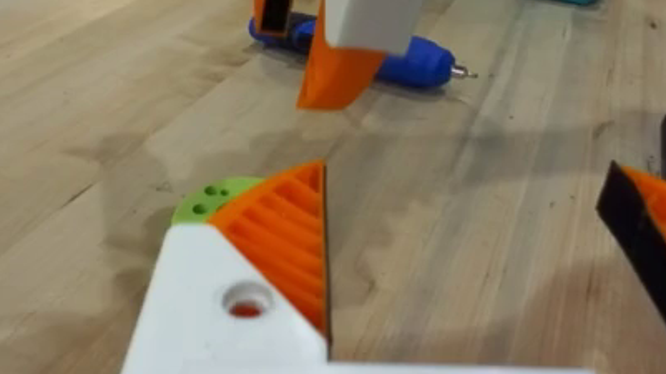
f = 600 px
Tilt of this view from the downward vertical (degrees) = 51°
